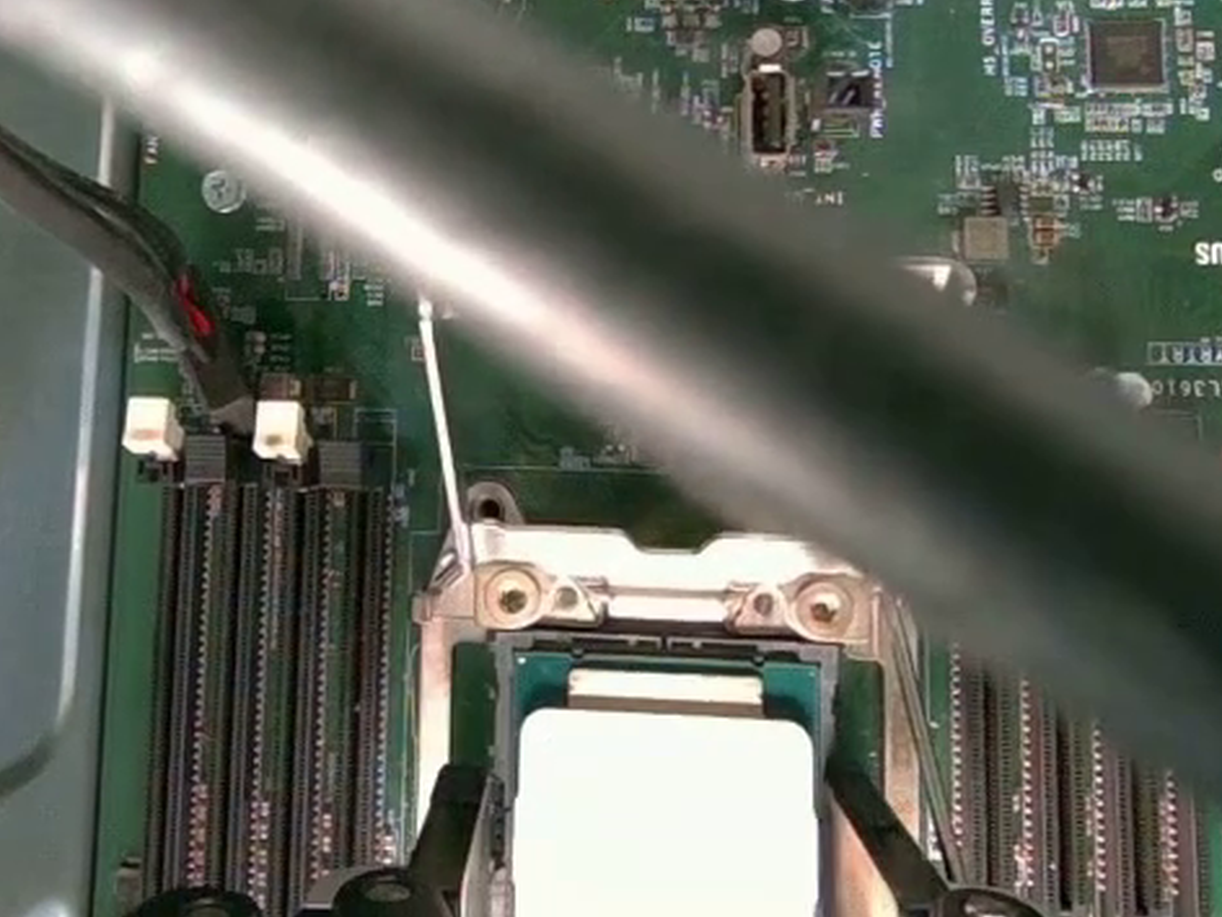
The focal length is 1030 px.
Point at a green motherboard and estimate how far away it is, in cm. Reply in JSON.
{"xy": [1070, 112], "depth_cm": 15.9}
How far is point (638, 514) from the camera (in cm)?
16.0
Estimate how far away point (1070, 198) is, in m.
0.158
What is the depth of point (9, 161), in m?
0.106
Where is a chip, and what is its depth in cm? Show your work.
Location: (1127, 47)
Edge pixels: (1088, 54), (1163, 54)
Apparent span = 1163 - 1088 = 75 px
Actual span ≈ 1.1 cm
Depth = focal length * actual span / apparent span = 1030 * 1.1 / 75 = 15.1 cm
